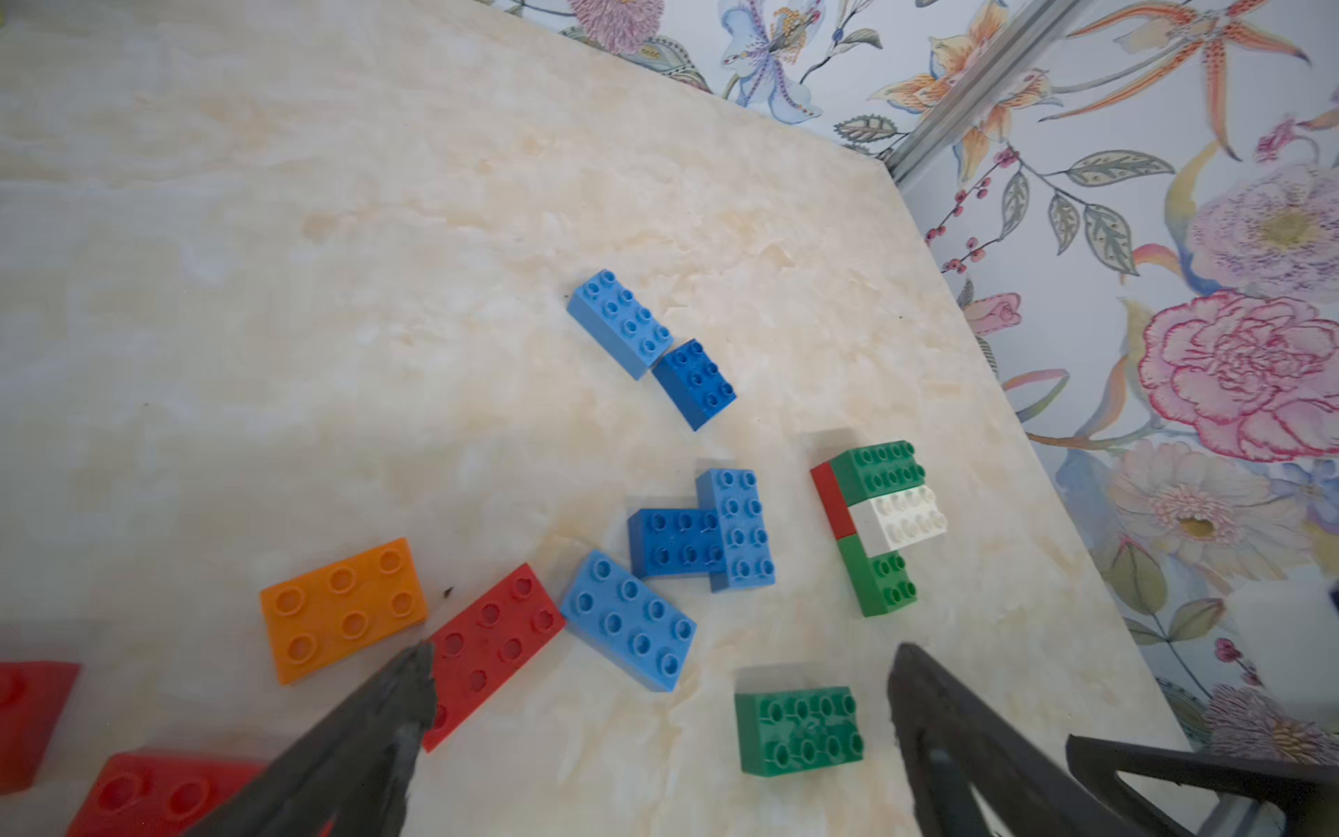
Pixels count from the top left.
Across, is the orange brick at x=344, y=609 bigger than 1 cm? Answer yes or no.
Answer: yes
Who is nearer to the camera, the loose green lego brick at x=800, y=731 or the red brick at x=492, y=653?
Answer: the red brick
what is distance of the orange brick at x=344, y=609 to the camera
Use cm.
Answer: It's about 17.0 cm away.
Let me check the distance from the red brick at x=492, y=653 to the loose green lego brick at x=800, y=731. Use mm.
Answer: I get 151 mm.
